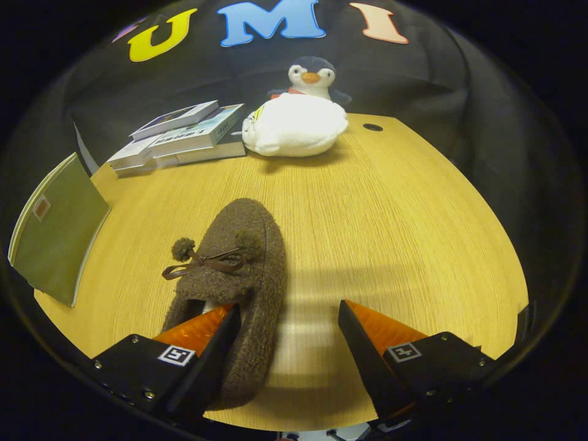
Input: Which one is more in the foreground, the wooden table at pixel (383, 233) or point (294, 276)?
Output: Point (294, 276)
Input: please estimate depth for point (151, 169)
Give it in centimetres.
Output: 37.4 centimetres
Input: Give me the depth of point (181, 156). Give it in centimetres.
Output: 34.9 centimetres
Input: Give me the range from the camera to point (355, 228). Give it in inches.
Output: 8.8 inches
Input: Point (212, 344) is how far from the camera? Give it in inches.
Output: 3.1 inches
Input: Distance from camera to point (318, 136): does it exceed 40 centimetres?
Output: No
